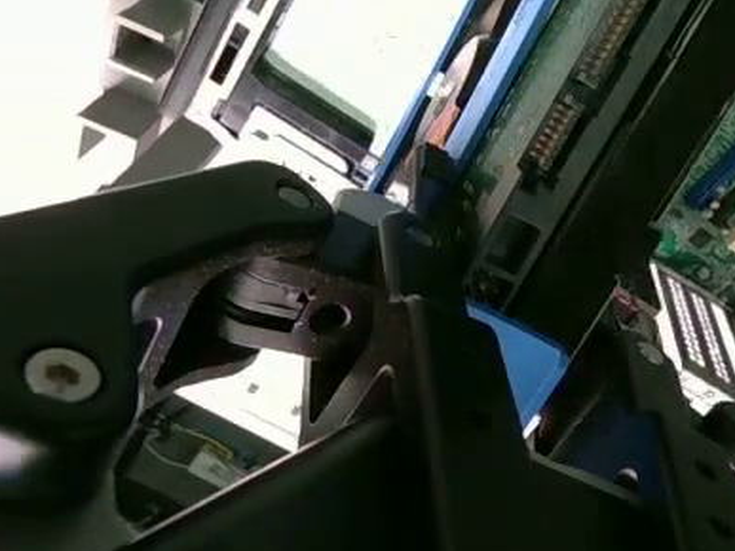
From where the picture was taken, point (103,171) is about 522 millimeters away.
Point (245,289) sits 109 millimeters from the camera.
Between point (57,19) and point (320,139), the one more in the foreground is point (320,139).
The depth of point (711,386) is 383 millimeters.
The depth of point (378,525) is 74 millimeters.
